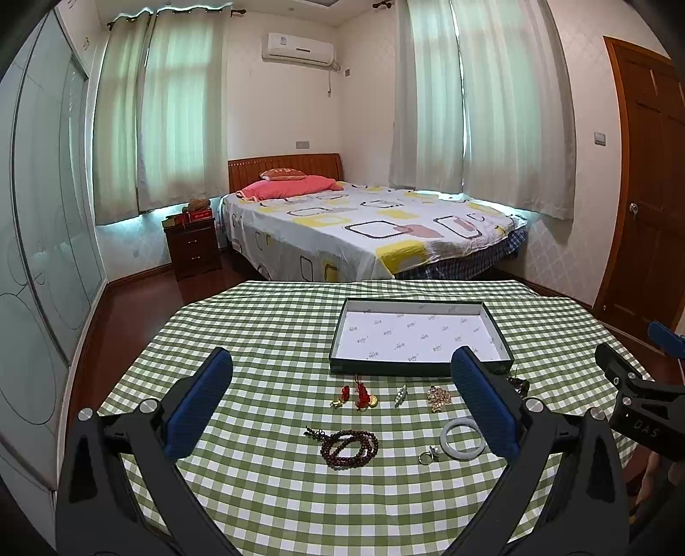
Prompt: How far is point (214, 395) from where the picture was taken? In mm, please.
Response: Somewhere near 90 mm.

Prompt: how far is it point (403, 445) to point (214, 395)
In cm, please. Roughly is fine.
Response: I get 31 cm.

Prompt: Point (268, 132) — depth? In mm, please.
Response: 2433 mm from the camera.

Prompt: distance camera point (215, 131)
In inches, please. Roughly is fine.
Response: 78 in, roughly.

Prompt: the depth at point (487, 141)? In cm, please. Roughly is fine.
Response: 152 cm, roughly.

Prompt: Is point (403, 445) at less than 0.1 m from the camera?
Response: No.

